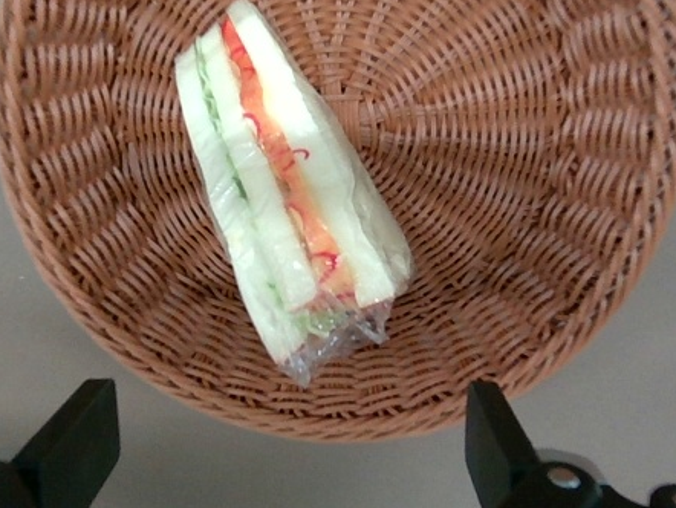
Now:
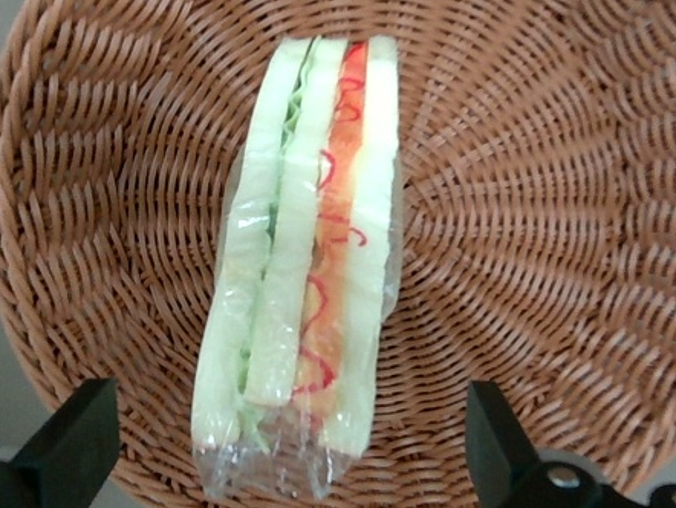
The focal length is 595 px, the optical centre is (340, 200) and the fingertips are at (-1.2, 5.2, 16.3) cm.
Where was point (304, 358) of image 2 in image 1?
[314, 259]
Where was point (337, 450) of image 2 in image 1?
[373, 303]
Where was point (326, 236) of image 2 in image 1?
[280, 169]
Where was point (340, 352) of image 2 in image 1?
[332, 238]
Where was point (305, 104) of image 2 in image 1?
[215, 92]
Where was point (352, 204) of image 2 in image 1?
[283, 134]
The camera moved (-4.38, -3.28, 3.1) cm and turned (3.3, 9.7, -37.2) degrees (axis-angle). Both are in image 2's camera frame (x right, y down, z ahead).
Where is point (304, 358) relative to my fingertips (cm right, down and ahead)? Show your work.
Same point in image 1: (314, 259)
Lens distortion: small
With the camera's turn undone = (314, 259) rotated by (-3.3, -9.7, 37.2) degrees = (175, 232)
Parallax in x = 175 - 304 = -129 px
Pixels from centre = 175 - 340 = -165 px
Depth = (focal length × move right - pixels from centre × move ahead) / parallax = (595 × (-4.38) - (-165) × 3.1) / (-129) = (-2606.1 - (-511.5)) / (-129) = -2094.6 / (-129) = 16.2 cm
Right of the camera = (x - centre x) × depth / focal length = (304 - 340) × 16.2 / 595 = -1.0 cm
Down from the camera = (y - centre y) × depth / focal length = (358 - 200) × 16.2 / 595 = 4.3 cm
Offset = (right, down, depth) - fingertips = (-1.0, 4.3, 16.2) - (-1.2, 5.2, 16.3) = (0.2, -0.9, -0.1) cm
If I closed now, would that point be between the fingertips? yes
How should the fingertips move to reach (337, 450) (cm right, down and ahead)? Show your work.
Same point in image 1: (373, 303)
Lens distortion: small
With the camera's turn undone = (373, 303) rotated by (-3.3, -9.7, 37.2) degrees = (197, 305)
Parallax in y = 305 - 450 = -145 px
Pixels from centre = 305 - 200 = 105 px
Depth = (focal length × move down - pixels from centre × move ahead) / parallax = (595 × (-3.28) - 105 × 3.1) / (-145) = (-1951.6 - 325.5) / (-145) = -2277.1 / (-145) = 15.7 cm
Right of the camera = (x - centre x) × depth / focal length = (337 - 340) × 15.7 / 595 = -0.1 cm
Down from the camera = (y - centre y) × depth / focal length = (450 - 200) × 15.7 / 595 = 6.6 cm
Offset = (right, down, depth) - fingertips = (-0.1, 6.6, 15.7) - (-1.2, 5.2, 16.3) = (1.1, 1.4, -0.6) cm
If I closed now, would that point be between the fingertips? maybe
